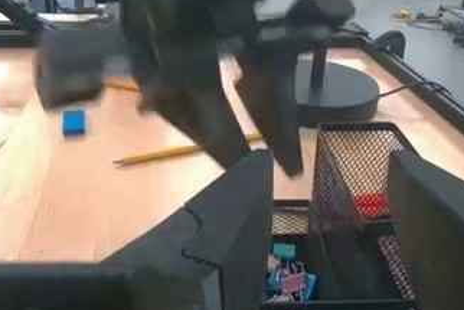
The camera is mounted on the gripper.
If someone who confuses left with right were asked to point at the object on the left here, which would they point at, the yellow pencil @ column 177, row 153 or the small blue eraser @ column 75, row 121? The yellow pencil.
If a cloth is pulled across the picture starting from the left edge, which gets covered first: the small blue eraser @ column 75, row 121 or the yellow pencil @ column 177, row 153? The small blue eraser.
